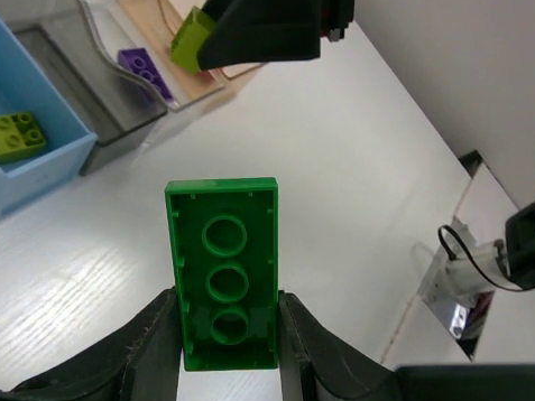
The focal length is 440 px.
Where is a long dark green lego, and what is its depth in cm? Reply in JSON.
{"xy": [221, 218], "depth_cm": 12.9}
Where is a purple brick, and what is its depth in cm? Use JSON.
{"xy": [135, 61], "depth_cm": 44.4}
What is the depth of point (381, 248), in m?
0.591
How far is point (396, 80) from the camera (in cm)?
77.8
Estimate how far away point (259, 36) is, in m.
0.281
